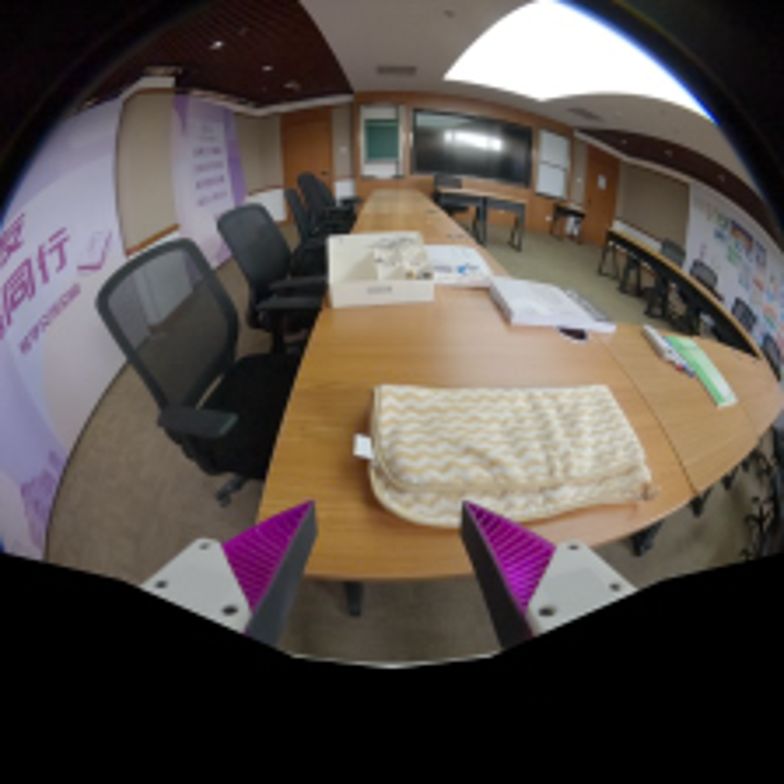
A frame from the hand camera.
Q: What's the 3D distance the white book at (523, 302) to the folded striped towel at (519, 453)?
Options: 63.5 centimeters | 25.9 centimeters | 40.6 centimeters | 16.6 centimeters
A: 40.6 centimeters
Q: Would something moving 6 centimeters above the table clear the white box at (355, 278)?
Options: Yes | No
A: No
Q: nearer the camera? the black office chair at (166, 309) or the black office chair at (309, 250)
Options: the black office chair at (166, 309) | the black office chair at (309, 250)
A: the black office chair at (166, 309)
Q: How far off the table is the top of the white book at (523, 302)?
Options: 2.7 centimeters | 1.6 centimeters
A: 2.7 centimeters
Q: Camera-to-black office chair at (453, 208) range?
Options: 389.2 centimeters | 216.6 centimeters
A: 389.2 centimeters
